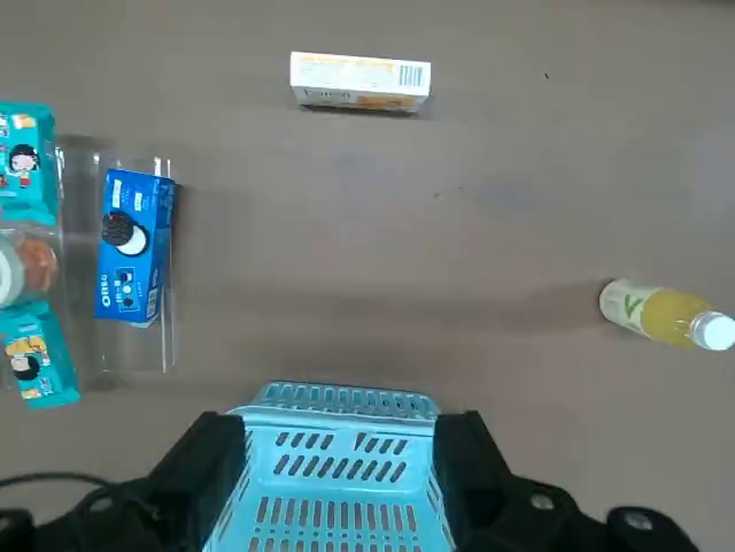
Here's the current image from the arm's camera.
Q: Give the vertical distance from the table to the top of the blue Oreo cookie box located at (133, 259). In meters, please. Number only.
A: 0.084
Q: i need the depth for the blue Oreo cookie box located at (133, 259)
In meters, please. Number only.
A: 0.517
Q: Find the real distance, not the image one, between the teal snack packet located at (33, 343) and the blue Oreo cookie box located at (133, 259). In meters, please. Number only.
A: 0.136
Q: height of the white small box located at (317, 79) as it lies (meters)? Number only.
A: 0.096
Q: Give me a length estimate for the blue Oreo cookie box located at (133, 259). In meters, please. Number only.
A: 0.174
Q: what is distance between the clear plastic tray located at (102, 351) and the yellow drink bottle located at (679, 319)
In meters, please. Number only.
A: 0.723
